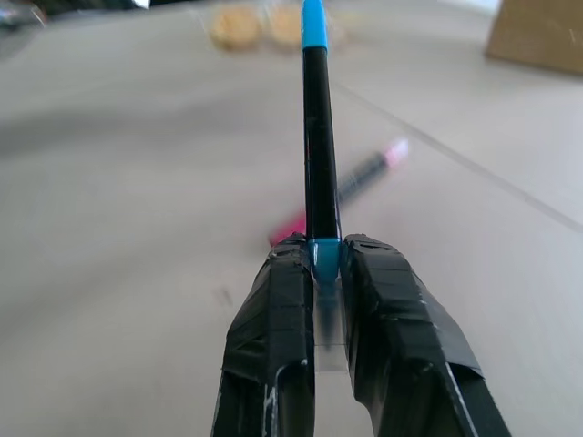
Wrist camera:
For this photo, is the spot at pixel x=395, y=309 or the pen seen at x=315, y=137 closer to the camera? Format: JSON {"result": "spot at pixel x=395, y=309"}
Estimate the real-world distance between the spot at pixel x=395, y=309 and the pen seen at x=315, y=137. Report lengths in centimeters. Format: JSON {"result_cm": 6.5}
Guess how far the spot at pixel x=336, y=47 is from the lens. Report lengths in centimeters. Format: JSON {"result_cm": 45.1}
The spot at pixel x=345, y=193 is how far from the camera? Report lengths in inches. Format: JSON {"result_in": 9.4}
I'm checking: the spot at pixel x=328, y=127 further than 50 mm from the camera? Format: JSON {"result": true}
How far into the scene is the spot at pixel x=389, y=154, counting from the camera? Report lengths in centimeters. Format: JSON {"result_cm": 27.2}
